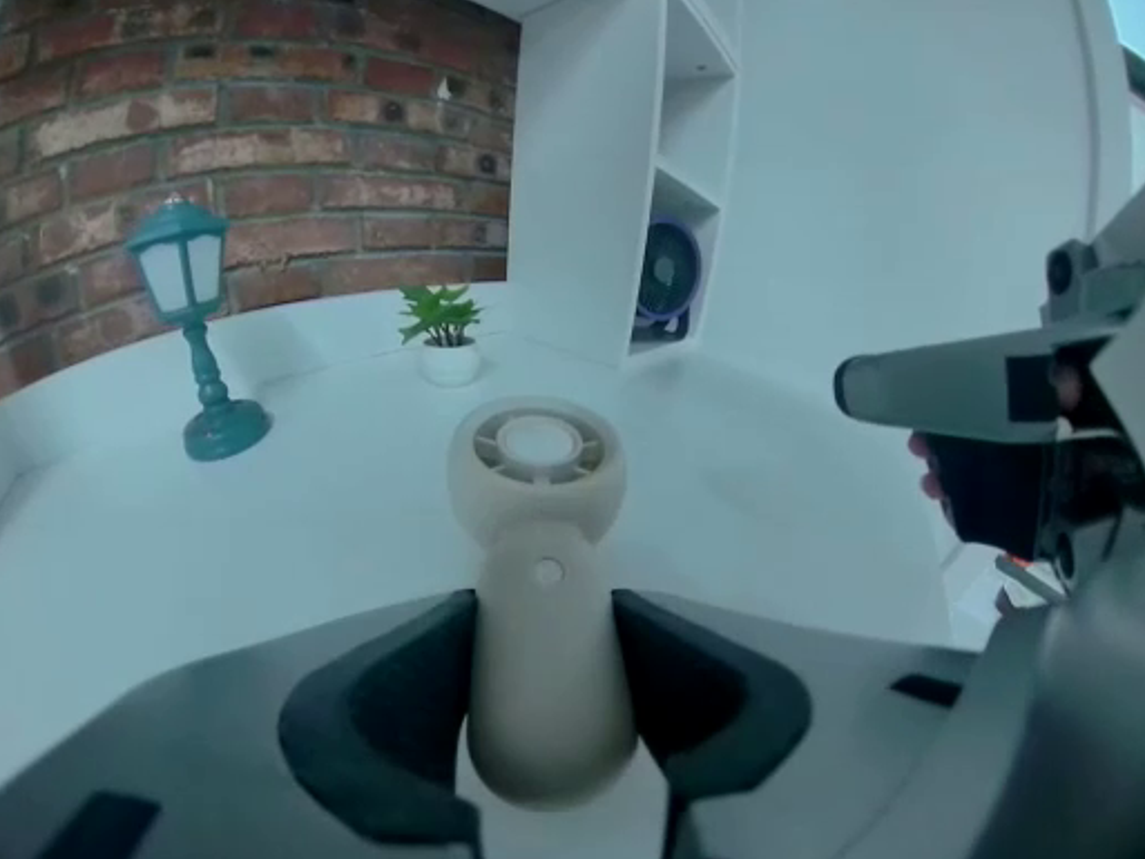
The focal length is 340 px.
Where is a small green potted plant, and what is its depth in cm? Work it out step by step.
Pixel: (440, 313)
Edge pixels: (440, 286), (440, 384)
Span in pixels = 384 - 286 = 98 px
Actual span ≈ 9.9 cm
Depth = focal length * actual span / span in pixels = 340 * 9.9 / 98 = 34.3 cm
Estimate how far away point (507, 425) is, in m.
0.128
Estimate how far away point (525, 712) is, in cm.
6.5
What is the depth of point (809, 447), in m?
0.295
